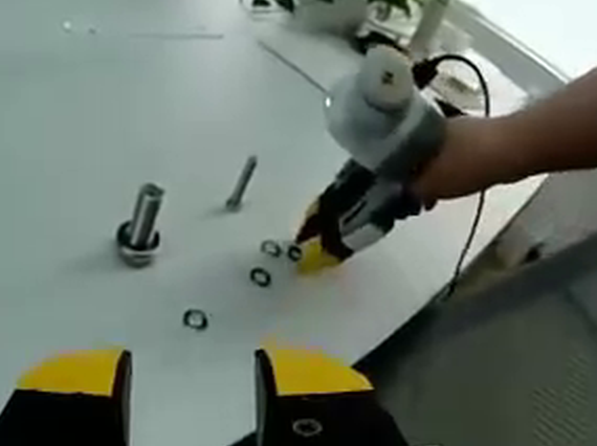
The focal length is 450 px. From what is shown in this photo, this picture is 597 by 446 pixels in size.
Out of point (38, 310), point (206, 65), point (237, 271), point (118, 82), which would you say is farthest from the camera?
point (206, 65)

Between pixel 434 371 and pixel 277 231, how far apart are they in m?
0.201

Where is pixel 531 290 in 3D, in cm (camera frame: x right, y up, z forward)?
(21.2, -6.5, 35.7)

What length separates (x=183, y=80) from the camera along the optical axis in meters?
0.569

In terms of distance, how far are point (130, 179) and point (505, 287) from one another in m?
0.371

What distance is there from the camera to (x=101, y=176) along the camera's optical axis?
0.377m

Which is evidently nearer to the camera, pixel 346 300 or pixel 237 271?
pixel 237 271

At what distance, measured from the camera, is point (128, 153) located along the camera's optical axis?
415 mm

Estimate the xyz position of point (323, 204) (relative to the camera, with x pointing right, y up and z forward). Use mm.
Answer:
(23, 17, 401)

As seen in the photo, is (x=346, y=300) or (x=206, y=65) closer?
(x=346, y=300)

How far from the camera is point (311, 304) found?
0.383m

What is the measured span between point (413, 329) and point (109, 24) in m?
0.628

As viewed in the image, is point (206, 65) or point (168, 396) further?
point (206, 65)

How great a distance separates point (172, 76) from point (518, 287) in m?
0.498

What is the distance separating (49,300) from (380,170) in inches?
9.80

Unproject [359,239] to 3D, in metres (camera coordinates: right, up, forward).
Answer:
(0.049, -0.014, 0.352)

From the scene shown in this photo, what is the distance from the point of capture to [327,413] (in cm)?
8.8

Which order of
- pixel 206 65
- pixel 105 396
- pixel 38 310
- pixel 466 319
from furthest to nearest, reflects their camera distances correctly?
pixel 206 65
pixel 466 319
pixel 38 310
pixel 105 396

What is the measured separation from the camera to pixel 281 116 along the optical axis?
60.7cm

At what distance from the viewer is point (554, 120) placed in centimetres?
28.9

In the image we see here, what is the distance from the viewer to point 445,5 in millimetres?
1187

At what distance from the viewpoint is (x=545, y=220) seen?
2176 mm

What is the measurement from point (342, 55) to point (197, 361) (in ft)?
2.736
